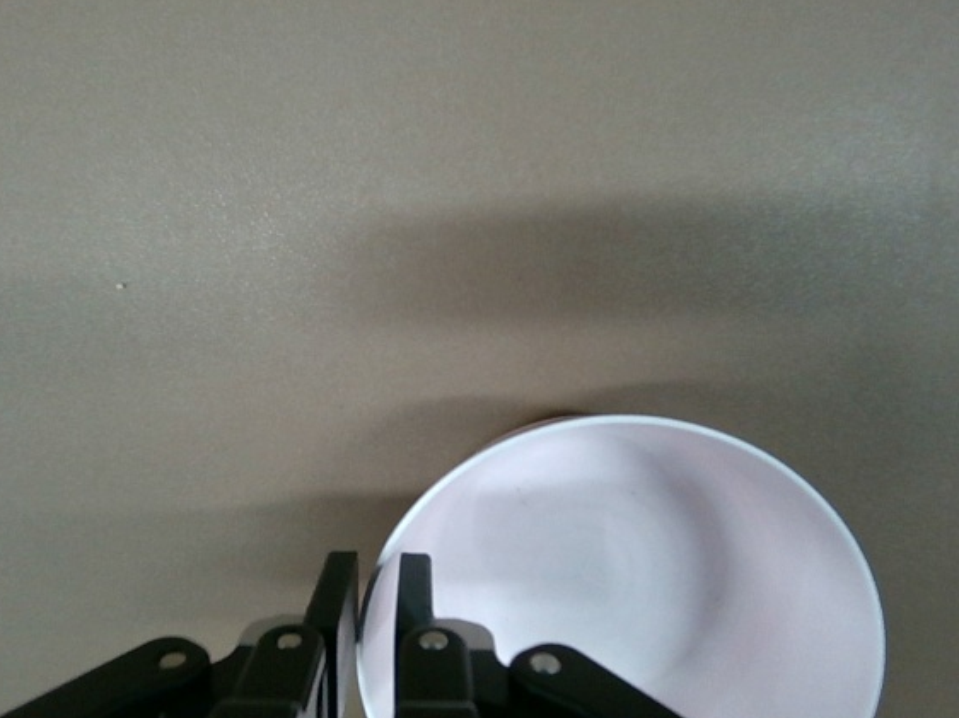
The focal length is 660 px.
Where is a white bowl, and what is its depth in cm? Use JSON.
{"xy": [654, 544], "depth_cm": 18.0}
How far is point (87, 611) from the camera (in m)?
0.204
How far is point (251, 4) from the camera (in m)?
0.173
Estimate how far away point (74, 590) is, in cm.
20.3
